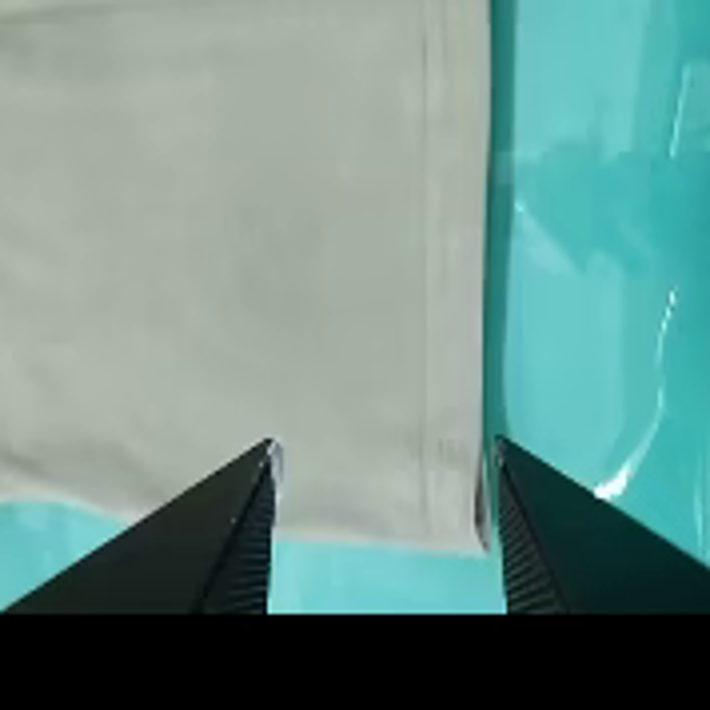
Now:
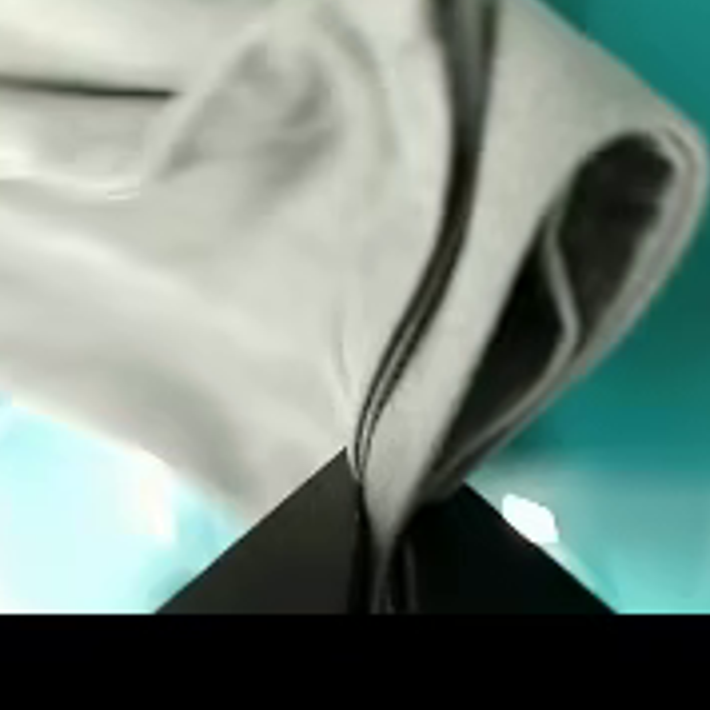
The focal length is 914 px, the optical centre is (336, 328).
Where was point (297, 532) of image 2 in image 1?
on the gripper
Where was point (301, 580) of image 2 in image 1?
on the gripper
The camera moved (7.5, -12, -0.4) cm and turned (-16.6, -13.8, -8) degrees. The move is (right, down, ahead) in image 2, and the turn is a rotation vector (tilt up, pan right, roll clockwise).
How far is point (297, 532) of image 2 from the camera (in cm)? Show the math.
In image 1: it moves with the camera, so can't triangulate
Estimated depth ≈ 12.5 cm
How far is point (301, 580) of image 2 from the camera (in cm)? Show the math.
In image 1: it moves with the camera, so can't triangulate
Estimated depth ≈ 11.2 cm
